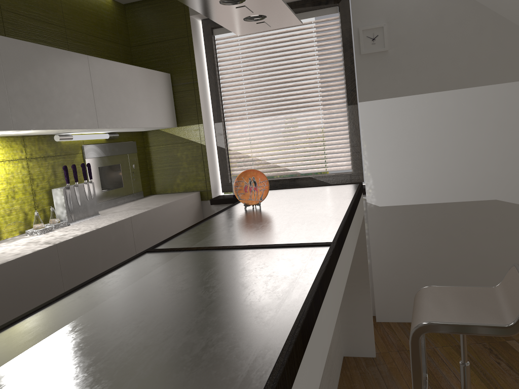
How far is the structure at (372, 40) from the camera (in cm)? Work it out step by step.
Edges: (360, 41), (387, 37)
Physical span ≈ 18.8 cm
Span in pixels = sqrt((387 - 360)^2 + (41 - 37)^2) = 27 px
Focal length ≈ 450 px
Distance from the camera = focal length * physical span / span in pixels = 450 * 18.8 / 27 = 313.3 cm
